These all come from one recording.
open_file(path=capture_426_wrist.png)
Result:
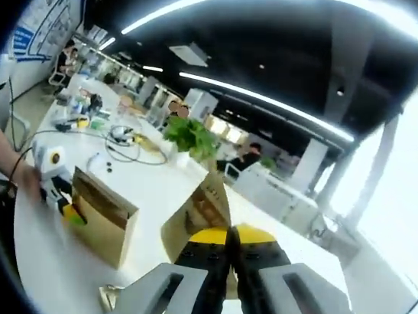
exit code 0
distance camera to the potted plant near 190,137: 0.93 m
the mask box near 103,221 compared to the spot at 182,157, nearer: the mask box near 103,221
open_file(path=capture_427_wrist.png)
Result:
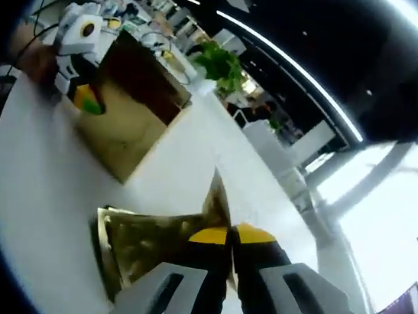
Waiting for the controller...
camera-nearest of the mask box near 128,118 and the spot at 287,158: the mask box near 128,118
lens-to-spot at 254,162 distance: 0.86 m
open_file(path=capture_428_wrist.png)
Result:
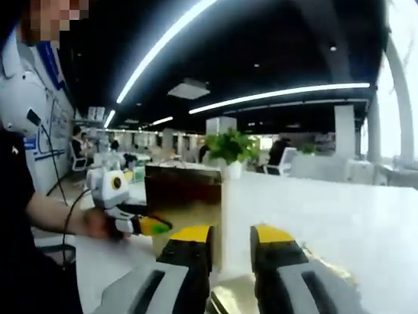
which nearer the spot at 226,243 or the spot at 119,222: the spot at 119,222
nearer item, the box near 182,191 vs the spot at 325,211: the box near 182,191
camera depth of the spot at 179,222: 0.23 m
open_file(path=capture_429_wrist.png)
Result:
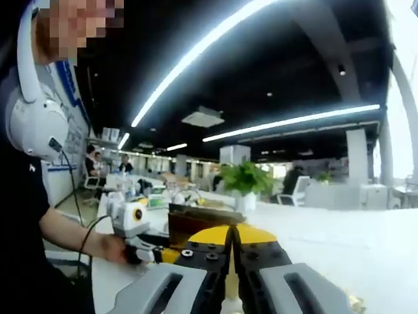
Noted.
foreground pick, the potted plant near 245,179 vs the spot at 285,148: the potted plant near 245,179
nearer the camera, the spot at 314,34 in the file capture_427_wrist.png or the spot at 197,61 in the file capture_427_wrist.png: the spot at 197,61 in the file capture_427_wrist.png
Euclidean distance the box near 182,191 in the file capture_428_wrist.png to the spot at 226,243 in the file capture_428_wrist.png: 0.18 m
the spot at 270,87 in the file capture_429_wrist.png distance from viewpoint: 2.92 m
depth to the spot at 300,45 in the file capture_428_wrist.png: 2.05 m
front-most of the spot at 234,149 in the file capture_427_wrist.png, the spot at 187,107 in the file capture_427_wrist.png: the spot at 187,107 in the file capture_427_wrist.png
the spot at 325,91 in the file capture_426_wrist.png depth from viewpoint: 2.34 m
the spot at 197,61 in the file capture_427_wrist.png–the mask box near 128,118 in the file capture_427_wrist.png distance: 0.80 m
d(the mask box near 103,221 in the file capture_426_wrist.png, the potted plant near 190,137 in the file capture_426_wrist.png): 0.76 m
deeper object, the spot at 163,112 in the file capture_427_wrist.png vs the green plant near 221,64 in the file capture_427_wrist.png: the green plant near 221,64 in the file capture_427_wrist.png
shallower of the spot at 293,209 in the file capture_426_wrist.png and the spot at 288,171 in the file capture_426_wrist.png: the spot at 293,209 in the file capture_426_wrist.png
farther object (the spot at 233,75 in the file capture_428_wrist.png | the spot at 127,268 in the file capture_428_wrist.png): the spot at 233,75 in the file capture_428_wrist.png
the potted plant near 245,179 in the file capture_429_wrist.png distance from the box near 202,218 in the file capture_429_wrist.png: 0.76 m
